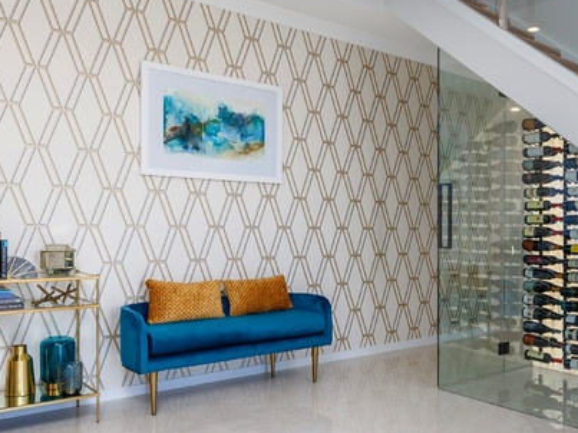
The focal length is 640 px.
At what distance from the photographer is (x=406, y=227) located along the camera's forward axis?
6.05m

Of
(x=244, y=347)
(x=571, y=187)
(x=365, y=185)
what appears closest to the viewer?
(x=571, y=187)

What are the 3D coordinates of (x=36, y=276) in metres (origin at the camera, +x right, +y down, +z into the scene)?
(-1.40, 0.34, 3.94)

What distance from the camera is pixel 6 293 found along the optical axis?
12.5 feet

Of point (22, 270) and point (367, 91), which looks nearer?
point (22, 270)

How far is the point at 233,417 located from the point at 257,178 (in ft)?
6.26

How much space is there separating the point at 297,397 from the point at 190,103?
7.24 ft

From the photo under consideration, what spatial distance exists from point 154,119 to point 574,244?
2914mm

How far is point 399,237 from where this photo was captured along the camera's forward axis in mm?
5990

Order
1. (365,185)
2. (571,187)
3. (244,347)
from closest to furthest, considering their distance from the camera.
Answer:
(571,187) → (244,347) → (365,185)

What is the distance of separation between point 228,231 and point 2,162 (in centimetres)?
157

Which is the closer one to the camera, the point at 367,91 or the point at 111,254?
the point at 111,254

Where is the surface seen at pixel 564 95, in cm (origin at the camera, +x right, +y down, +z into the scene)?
(158, -69, 349)

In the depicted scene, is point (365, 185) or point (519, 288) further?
point (365, 185)

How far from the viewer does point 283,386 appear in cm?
466

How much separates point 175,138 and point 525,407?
297 cm

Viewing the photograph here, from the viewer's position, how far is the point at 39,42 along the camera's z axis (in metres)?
4.25

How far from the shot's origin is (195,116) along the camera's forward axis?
4822 millimetres

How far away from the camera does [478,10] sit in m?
4.07

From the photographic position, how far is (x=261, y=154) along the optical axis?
5123 mm

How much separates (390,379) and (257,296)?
3.83 feet

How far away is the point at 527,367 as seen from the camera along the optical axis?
12.6 feet

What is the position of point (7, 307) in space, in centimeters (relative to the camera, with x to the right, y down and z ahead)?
(-149, 50, 378)
